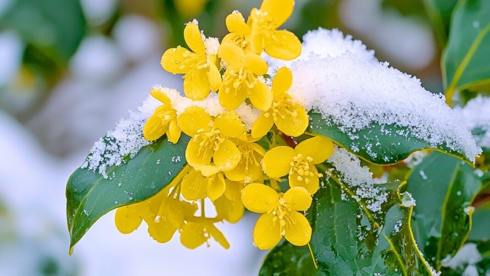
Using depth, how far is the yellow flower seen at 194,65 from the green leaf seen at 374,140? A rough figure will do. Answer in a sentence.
The real-world distance between the yellow flower seen at 194,65 and the green leaf seen at 374,140 is approximately 52 millimetres.
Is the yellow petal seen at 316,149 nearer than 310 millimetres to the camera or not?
Yes
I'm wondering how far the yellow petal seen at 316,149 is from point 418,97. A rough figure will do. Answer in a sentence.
The vector from point 418,97 to the yellow petal seen at 316,149 has a length of 31 millimetres.
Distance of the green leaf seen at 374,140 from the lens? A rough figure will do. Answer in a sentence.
The z-distance from the camera to the green leaf seen at 374,140 is 186 millimetres.
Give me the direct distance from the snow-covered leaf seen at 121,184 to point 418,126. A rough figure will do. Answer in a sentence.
In the real scene, the snow-covered leaf seen at 121,184 and point 418,126 are separated by 80 millimetres, point to point.
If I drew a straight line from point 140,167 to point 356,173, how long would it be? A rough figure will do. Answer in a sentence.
The segment joining point 140,167 and point 356,173 has a length of 59 millimetres.
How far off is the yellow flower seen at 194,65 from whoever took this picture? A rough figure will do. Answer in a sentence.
The yellow flower seen at 194,65 appears at a camera distance of 194 millimetres.
